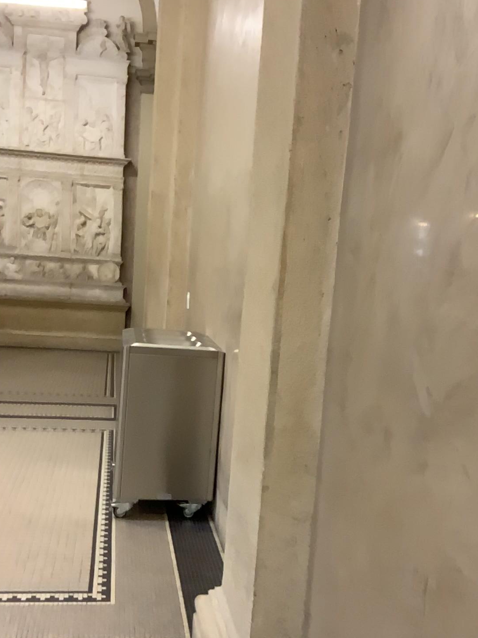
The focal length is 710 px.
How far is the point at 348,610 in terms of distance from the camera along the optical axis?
1.79 meters

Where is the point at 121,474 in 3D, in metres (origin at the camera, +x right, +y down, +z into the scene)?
(-0.66, 0.88, 3.96)

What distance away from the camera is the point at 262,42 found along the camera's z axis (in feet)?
7.68

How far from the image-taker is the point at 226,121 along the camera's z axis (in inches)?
162

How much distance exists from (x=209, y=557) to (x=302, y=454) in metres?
1.63

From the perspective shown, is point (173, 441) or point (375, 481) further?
point (173, 441)

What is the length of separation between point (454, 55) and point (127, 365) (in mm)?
2776

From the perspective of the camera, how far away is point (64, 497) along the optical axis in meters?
4.23

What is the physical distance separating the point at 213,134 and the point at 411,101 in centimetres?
295

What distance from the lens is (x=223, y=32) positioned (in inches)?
174

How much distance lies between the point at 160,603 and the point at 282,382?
150 centimetres

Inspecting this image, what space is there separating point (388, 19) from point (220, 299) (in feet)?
7.47

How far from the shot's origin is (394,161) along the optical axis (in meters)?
1.70

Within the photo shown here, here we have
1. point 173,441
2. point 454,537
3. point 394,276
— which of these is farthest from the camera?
point 173,441

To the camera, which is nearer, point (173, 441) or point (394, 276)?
point (394, 276)

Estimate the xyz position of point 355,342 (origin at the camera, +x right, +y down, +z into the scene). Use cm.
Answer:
(31, 6, 191)

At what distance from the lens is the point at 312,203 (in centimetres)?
206

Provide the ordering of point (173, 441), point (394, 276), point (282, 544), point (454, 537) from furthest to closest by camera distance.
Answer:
point (173, 441) → point (282, 544) → point (394, 276) → point (454, 537)

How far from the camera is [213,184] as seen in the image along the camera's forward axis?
435 cm

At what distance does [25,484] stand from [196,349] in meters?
1.50

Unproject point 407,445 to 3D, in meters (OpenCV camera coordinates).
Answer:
(0.36, 0.27, 1.52)

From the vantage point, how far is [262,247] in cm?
220
